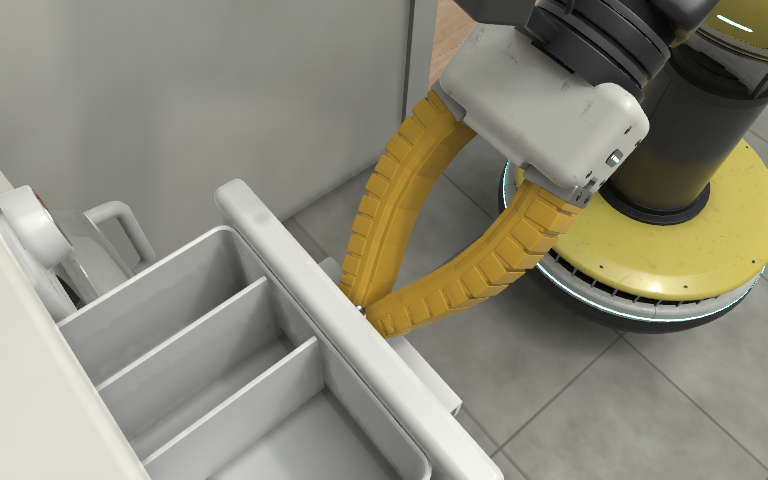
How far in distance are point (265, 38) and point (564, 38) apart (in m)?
0.755

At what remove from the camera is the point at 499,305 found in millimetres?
1232

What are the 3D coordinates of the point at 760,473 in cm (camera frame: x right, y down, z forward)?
(64.4, 39.9, 107.6)

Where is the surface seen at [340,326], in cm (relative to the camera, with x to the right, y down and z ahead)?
(-2.1, 4.2, 30.5)

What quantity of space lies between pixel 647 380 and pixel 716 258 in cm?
29.0

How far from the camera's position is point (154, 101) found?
0.882 meters

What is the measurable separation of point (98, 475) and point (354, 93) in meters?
1.010

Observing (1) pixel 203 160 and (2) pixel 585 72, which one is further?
(1) pixel 203 160

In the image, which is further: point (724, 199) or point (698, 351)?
point (698, 351)

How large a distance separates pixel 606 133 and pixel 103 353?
0.286 metres

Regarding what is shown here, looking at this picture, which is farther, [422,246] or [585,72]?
[422,246]

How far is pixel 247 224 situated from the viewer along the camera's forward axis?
13.20 inches

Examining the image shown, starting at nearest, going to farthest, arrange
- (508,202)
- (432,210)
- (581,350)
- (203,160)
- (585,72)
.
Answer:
(585,72) < (203,160) < (508,202) < (581,350) < (432,210)

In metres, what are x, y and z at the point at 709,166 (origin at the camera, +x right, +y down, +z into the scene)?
(0.477, -0.108, 0.923)

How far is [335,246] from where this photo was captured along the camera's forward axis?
129.3 centimetres

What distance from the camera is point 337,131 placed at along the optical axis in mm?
1230

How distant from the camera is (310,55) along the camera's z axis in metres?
1.030

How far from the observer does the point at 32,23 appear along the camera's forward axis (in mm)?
695

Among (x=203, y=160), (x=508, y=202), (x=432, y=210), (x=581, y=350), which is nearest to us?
(x=203, y=160)

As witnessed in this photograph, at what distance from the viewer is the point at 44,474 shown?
24.2cm

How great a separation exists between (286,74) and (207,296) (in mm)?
710

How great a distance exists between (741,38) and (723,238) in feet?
1.462

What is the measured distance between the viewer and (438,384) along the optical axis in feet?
1.151
